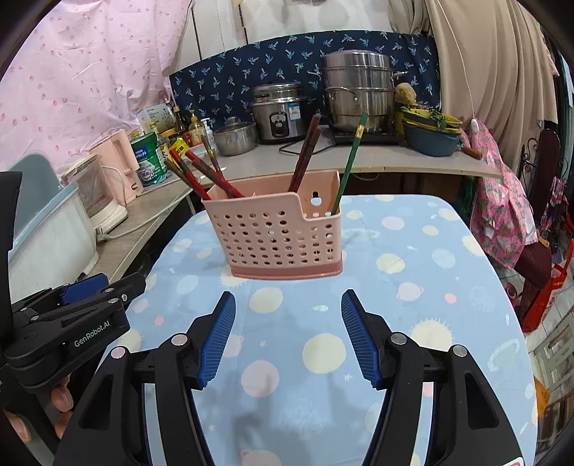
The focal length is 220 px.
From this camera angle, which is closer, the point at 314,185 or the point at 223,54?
the point at 314,185

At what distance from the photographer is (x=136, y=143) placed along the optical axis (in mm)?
635

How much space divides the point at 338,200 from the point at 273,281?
0.16 metres

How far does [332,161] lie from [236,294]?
49.6 cm

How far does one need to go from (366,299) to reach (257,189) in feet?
0.74

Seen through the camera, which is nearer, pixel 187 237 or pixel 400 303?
pixel 400 303

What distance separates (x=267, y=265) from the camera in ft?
1.12

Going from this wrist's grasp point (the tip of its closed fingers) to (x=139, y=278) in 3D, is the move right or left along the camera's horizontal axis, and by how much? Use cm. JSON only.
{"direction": "left", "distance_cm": 12.4}

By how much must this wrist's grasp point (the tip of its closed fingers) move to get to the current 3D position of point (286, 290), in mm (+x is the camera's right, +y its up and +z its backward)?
(-5, -38, -201)

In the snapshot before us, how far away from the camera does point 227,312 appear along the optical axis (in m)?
0.10

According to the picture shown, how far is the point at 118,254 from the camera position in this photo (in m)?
0.38

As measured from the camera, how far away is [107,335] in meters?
0.09

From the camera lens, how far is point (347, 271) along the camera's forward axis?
0.34 m

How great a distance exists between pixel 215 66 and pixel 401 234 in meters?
1.19

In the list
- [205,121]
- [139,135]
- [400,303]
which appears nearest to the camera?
[400,303]

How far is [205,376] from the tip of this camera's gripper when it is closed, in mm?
73

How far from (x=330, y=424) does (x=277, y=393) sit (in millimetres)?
72

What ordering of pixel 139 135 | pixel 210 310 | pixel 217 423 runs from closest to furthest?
pixel 217 423
pixel 210 310
pixel 139 135

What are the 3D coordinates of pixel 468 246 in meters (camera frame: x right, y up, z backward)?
(0.343, -0.010, -0.321)

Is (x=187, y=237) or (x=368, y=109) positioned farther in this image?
(x=368, y=109)

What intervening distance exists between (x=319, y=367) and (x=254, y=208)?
0.21m

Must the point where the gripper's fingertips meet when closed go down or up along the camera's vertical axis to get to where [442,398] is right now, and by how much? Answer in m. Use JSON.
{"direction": "down", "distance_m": 0.019}

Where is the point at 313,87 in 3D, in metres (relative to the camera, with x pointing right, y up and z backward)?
(0.123, 0.773, -0.921)

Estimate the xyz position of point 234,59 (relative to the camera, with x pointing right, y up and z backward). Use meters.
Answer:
(-0.276, 0.928, -0.828)

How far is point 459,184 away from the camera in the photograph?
0.67 meters

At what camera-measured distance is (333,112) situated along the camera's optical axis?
73.3 cm

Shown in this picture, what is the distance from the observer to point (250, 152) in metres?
0.85
